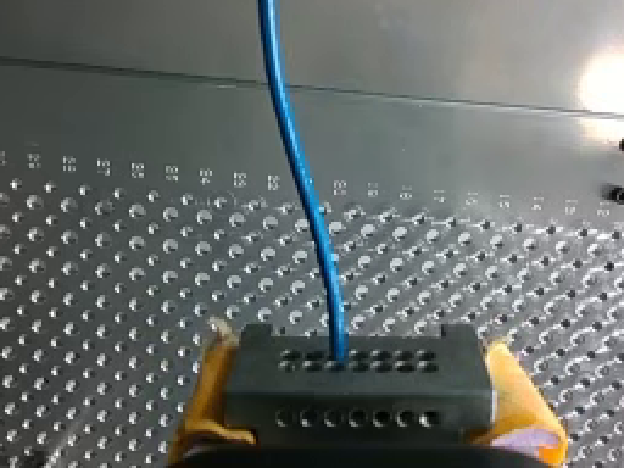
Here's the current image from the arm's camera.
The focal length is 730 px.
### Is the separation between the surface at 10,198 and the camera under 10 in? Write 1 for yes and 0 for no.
0

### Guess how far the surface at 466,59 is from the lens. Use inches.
~16.4 in

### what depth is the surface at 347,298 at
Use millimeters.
~457 mm

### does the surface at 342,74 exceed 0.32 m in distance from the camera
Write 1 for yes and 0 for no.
1

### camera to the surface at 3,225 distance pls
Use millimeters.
~453 mm

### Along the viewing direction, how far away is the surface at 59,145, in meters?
~0.439 m

